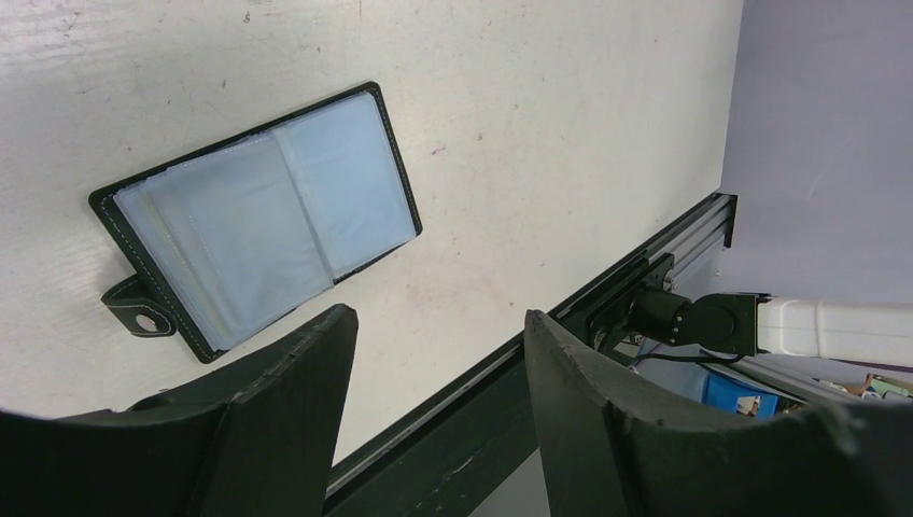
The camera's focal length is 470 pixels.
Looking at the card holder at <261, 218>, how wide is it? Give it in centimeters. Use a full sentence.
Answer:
The card holder at <261, 218> is approximately 9.8 centimeters in width.
